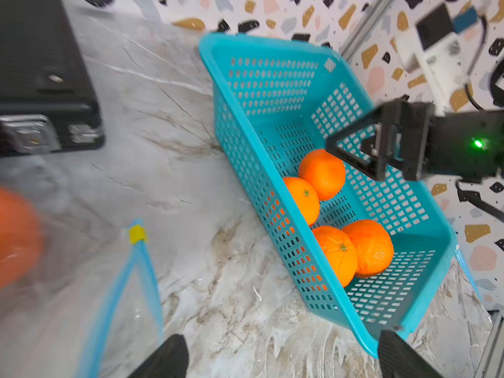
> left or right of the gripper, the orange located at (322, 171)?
Right.
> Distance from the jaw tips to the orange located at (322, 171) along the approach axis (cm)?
Roughly 24.6cm.
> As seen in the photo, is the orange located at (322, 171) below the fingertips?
No.
